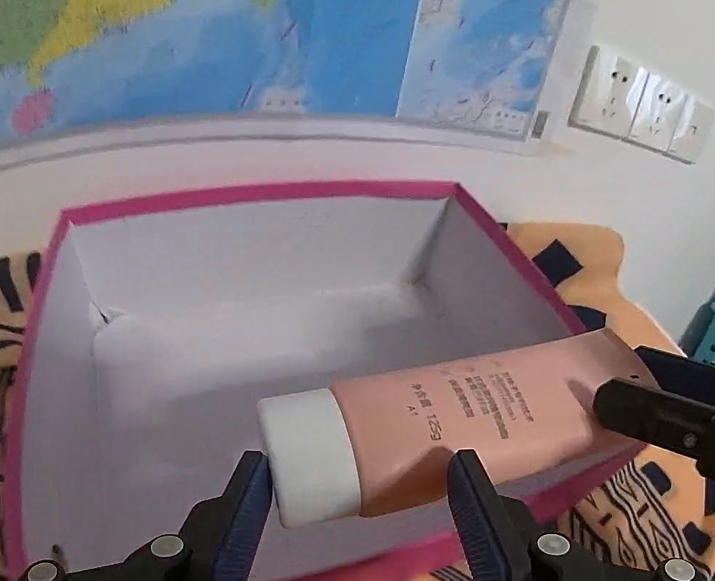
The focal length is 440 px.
[INFO] the spot at pixel (621, 65)/the spot at pixel (412, 445) closer to camera: The spot at pixel (412, 445)
[INFO] the spot at pixel (621, 65)–the spot at pixel (377, 244) distance: 0.303 m
[INFO] the spot at pixel (73, 579) distance from viewpoint: 0.059 m
[INFO] camera depth of the spot at pixel (311, 537): 0.218 m
